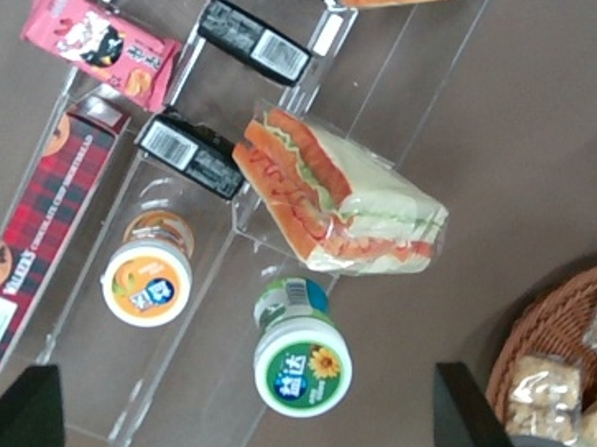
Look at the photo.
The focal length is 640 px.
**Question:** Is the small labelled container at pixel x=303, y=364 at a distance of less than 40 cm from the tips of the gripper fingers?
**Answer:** Yes

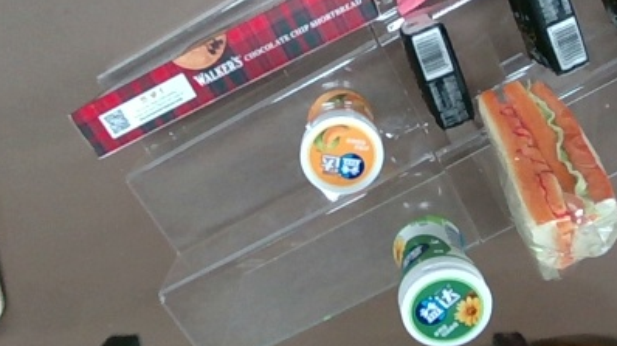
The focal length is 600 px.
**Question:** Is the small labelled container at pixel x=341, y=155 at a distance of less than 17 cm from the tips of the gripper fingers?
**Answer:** No

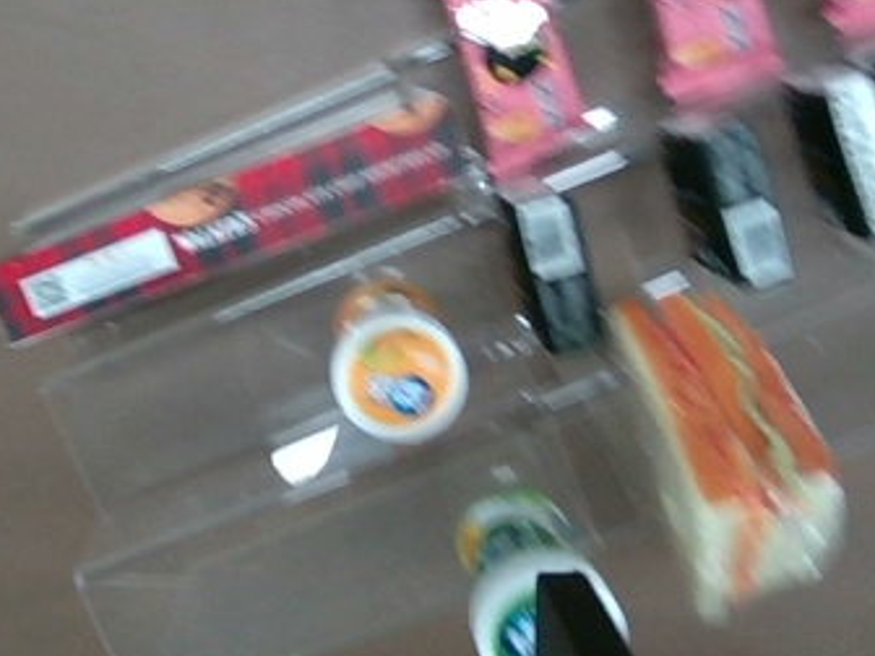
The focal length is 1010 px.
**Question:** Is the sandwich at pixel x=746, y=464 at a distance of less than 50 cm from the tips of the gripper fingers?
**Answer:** Yes

